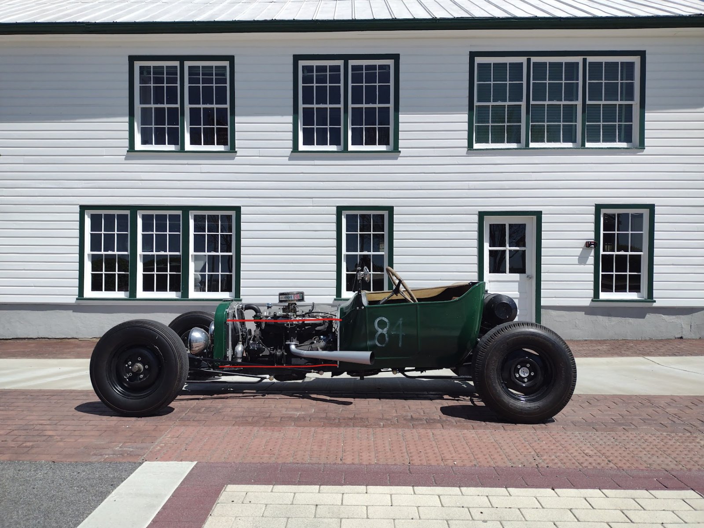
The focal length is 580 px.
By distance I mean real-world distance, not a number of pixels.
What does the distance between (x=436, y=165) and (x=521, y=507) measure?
8563 millimetres

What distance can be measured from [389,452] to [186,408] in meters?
2.55

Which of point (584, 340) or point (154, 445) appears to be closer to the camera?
point (154, 445)

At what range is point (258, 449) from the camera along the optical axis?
492cm

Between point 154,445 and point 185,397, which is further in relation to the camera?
point 185,397

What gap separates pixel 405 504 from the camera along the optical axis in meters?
3.81

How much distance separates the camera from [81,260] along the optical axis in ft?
38.3

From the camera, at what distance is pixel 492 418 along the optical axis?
19.6 ft

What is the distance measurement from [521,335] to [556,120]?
7299 mm

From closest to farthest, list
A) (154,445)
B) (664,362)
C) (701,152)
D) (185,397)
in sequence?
(154,445) < (185,397) < (664,362) < (701,152)

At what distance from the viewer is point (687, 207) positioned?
37.3 ft

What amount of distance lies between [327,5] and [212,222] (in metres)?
5.54

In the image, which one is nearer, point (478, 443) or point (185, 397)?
point (478, 443)

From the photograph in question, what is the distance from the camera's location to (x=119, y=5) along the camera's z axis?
13.3 m

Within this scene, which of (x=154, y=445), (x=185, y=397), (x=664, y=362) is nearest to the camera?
(x=154, y=445)

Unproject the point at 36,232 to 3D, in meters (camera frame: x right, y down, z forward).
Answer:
(-6.41, -0.65, 11.73)

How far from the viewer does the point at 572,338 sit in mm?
11453

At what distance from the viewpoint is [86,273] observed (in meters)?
11.7

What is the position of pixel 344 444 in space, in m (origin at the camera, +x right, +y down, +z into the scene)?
(-0.06, 1.59, 5.09)

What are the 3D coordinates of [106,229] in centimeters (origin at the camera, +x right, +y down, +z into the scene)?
(-502, -71, 1182)

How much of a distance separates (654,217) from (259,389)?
28.2 ft

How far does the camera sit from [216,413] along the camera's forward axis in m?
6.09

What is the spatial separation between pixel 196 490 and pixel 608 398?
4970mm
